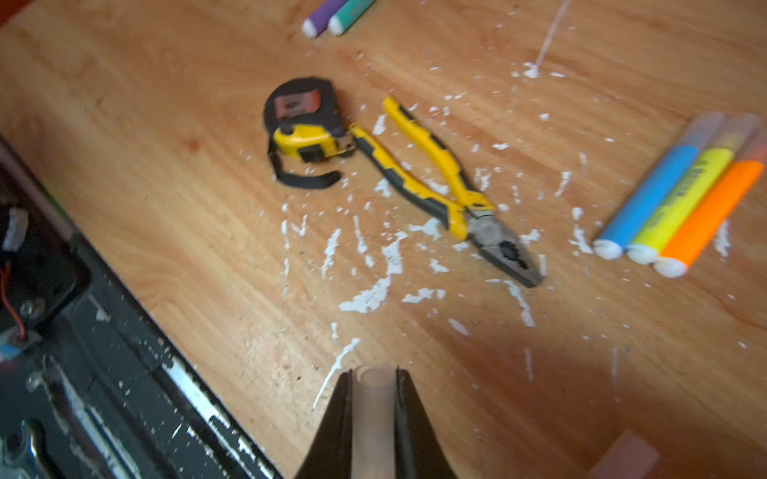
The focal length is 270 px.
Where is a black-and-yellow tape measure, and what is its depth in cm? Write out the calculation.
Pixel: (310, 135)
Edges: (289, 81), (324, 187)
Span in the image = √((324 - 289)² + (187 - 81)²) = 112 px
Actual span ≈ 8.6 cm
Distance from the camera = focal length · actual span / span in the image = 270 · 8.6 / 112 = 20.7 cm
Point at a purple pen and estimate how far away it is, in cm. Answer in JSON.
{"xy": [315, 24], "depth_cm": 26.4}
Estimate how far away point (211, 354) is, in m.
0.195
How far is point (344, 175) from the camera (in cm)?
22.6
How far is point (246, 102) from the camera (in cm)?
26.0
